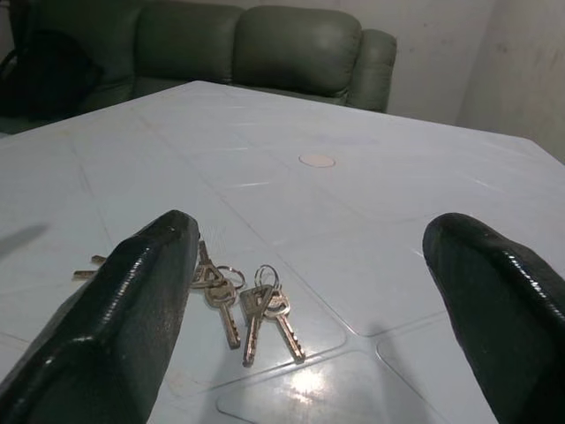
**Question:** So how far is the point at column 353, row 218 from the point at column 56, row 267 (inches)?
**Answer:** 9.5 in.

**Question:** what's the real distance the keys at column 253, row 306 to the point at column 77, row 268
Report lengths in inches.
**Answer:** 4.9 in.

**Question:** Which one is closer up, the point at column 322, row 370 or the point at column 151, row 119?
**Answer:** The point at column 322, row 370.

